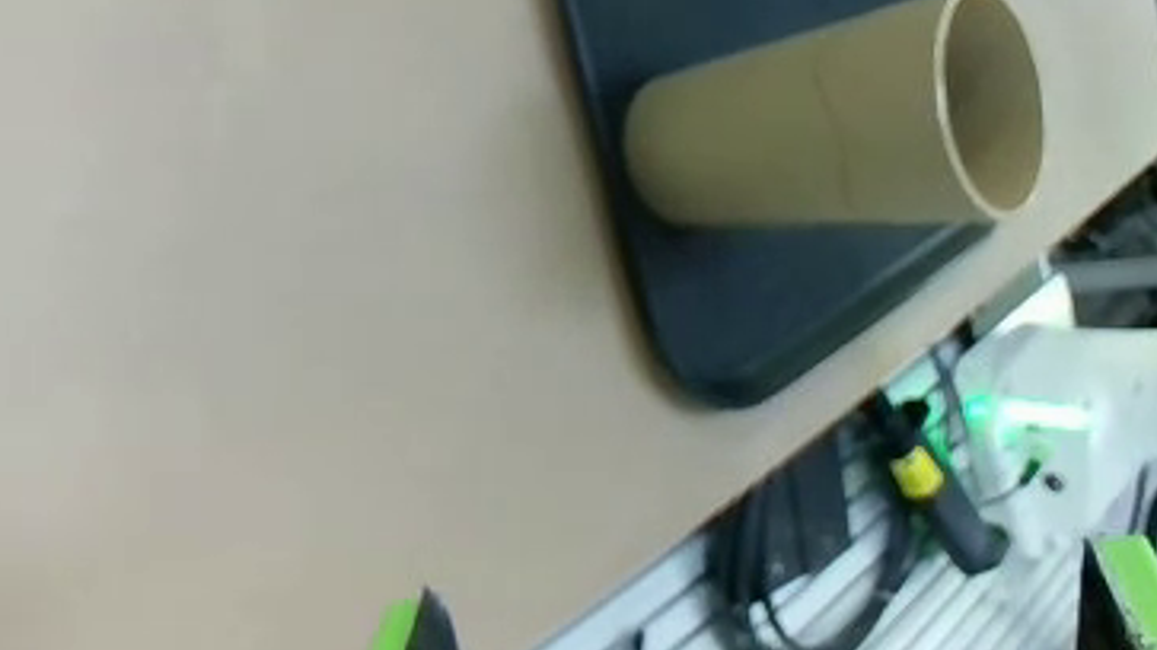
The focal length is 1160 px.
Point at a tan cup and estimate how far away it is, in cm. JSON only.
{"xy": [897, 116], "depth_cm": 38.4}
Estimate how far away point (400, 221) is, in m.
0.401
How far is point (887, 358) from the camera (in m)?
0.615
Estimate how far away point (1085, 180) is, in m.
0.854
